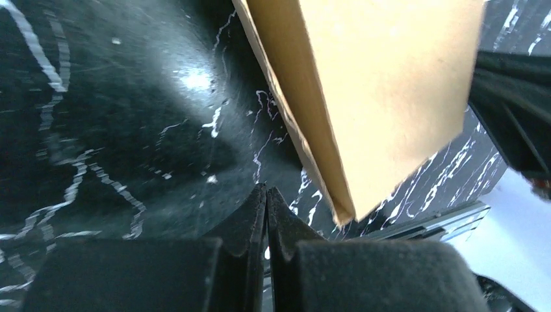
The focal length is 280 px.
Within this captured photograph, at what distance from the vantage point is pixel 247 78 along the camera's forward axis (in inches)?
5.48

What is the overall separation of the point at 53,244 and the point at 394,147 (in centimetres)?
16.9

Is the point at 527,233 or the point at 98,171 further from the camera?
the point at 527,233

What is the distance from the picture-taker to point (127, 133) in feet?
0.398

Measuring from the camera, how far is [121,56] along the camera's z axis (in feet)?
0.347

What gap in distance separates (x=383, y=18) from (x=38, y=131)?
132mm

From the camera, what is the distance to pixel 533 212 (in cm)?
52.1

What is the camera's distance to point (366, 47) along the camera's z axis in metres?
0.099

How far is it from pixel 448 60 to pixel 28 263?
0.216 meters

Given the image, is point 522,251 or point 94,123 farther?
point 522,251

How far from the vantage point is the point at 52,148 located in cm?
10.9

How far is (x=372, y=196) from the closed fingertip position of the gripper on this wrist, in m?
0.059

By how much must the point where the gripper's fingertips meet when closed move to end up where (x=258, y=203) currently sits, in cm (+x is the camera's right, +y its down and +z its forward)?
(-0.3, 0.1, -3.4)

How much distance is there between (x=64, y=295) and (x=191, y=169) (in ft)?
0.397

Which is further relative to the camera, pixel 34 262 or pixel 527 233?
pixel 527 233

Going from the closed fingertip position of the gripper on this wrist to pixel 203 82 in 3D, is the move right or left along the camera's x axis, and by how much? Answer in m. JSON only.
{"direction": "left", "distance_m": 0.028}

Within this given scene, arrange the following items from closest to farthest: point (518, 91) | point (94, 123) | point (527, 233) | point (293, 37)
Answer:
point (293, 37) → point (94, 123) → point (518, 91) → point (527, 233)

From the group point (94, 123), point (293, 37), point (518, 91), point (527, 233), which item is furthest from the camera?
point (527, 233)

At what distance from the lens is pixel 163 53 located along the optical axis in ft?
0.370

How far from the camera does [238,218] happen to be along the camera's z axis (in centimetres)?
9.8

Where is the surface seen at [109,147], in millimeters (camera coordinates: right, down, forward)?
(-69, -5, 120)

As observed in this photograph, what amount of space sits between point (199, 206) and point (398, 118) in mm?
116

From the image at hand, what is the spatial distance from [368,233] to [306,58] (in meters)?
0.277

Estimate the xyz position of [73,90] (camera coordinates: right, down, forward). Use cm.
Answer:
(-7.3, -2.5, 10.3)

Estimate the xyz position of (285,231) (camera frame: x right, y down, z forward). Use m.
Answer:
(0.005, 0.022, 0.086)

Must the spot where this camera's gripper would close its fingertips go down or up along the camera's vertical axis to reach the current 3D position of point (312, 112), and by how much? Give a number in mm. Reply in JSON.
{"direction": "up", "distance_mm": 36}

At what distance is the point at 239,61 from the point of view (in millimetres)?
132
